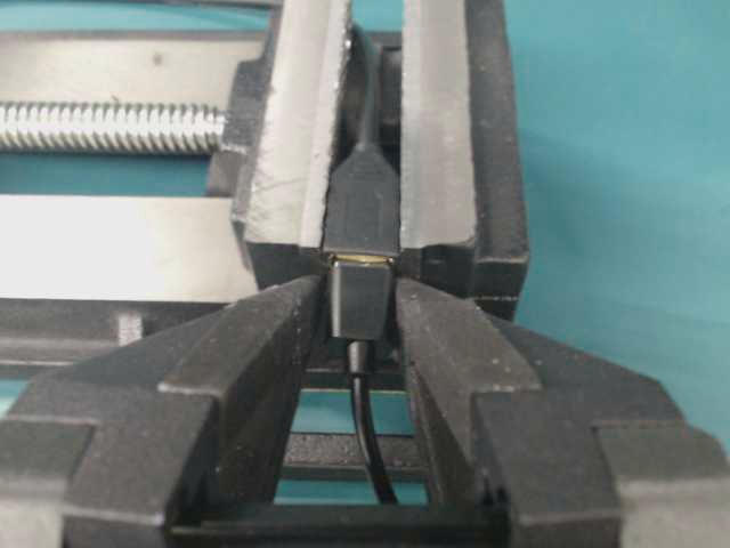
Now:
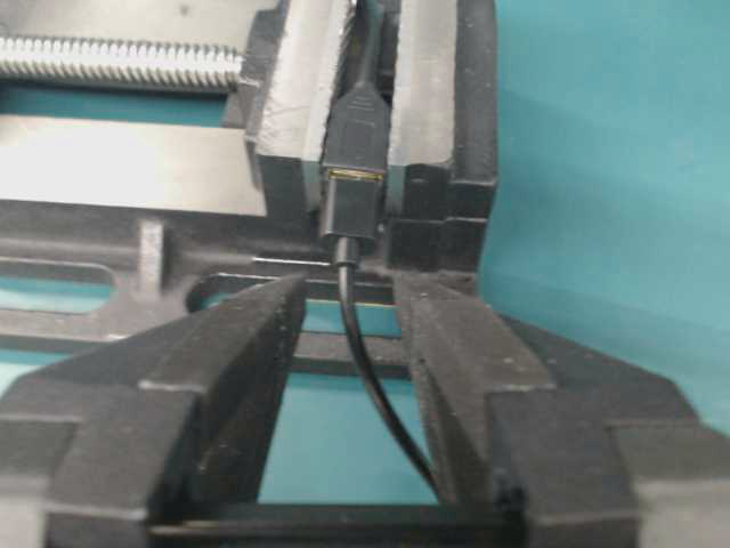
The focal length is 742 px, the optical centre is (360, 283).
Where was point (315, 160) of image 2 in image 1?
[315, 245]
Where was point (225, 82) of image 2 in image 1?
[206, 146]
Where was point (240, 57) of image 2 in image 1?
[221, 117]
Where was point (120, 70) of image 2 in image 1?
[85, 136]
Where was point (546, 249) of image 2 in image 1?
[579, 314]
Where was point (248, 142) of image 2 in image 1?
[235, 222]
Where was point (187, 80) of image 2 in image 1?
[162, 145]
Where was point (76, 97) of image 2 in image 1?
[42, 161]
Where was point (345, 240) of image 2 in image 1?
[356, 345]
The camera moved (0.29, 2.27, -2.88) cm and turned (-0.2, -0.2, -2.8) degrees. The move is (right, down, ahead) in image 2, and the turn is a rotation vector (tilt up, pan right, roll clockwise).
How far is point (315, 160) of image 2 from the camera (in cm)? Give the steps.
In image 1: (315, 245)
Lens distortion: small
Corrected for the turn = (315, 245) rotated by (0.2, 0.2, 2.8) degrees = (320, 240)
Shift in y = 240 − 160 = 80 px
Pixels from centre = 240 − 283 = -43 px
Depth = (focal length × move down − pixels from centre × move ahead) / shift = (742 × 2.27 − (-43) × (-2.88)) / 80 = (1684.34 − 123.84) / 80 = 1560.5 / 80 = 19.5 cm
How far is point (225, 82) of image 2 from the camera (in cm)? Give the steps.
In image 1: (206, 146)
Lens distortion: small
Corrected for the turn = (206, 146) rotated by (0.2, 0.2, 2.8) degrees = (216, 136)
Shift in y = 136 − 82 = 54 px
Pixels from centre = 136 − 283 = -147 px
Depth = (focal length × move down − pixels from centre × move ahead) / shift = (742 × 2.27 − (-147) × (-2.88)) / 54 = (1684.34 − 423.36) / 54 = 1260.98 / 54 = 23.4 cm
